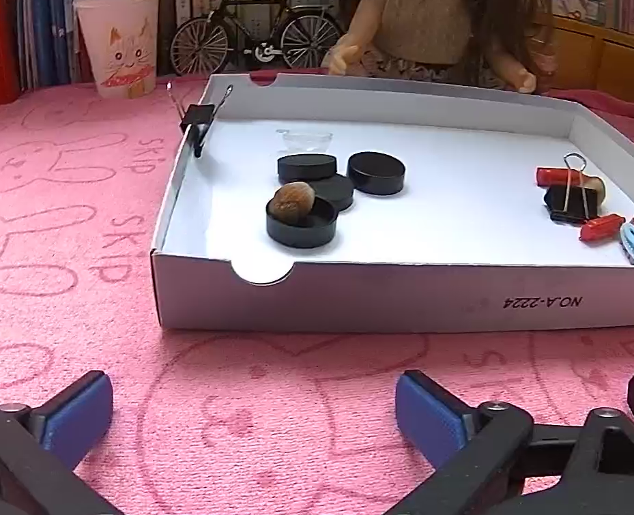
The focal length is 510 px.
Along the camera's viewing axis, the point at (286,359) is 18.2 centimetres out.
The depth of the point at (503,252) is 25.1 centimetres.
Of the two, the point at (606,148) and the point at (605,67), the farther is the point at (605,67).
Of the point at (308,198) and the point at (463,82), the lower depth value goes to the point at (308,198).
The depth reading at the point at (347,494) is 14.0 centimetres.
